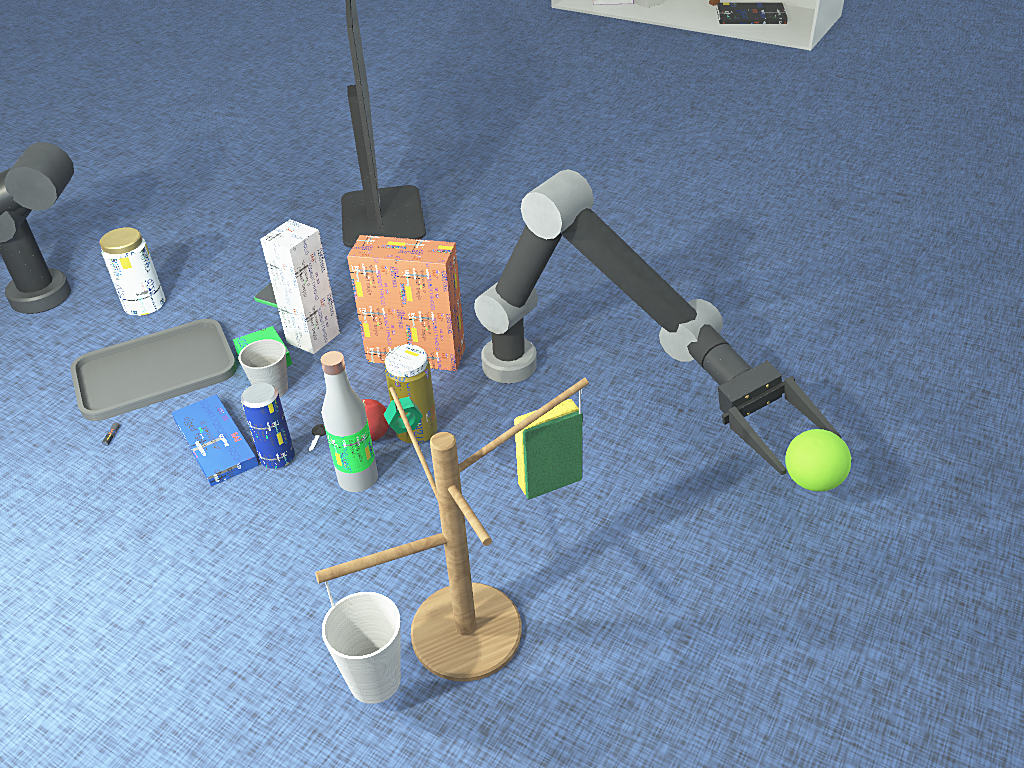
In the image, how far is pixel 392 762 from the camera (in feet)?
3.378

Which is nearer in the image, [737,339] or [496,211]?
[737,339]

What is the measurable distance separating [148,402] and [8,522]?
27.9 centimetres

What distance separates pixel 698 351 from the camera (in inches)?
54.04

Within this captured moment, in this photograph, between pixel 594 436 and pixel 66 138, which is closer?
pixel 594 436

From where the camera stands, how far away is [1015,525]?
4.096 feet

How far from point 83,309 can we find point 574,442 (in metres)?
1.138

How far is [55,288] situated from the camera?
1712 millimetres

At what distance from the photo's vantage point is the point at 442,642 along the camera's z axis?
1.128m

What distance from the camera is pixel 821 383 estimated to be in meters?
1.481

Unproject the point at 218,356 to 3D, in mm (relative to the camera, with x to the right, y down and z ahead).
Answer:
(-512, -48, 1590)

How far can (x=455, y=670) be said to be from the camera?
1.098m

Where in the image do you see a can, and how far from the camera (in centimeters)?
(268,425), 132.1 centimeters

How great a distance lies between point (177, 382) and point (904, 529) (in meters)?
1.160

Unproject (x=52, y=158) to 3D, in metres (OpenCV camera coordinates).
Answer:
(-0.791, -0.388, 1.569)

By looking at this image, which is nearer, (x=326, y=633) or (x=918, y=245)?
(x=326, y=633)

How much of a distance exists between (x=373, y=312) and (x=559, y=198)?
1.368ft

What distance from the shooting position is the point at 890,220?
1.842 meters

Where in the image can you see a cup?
(362,636)
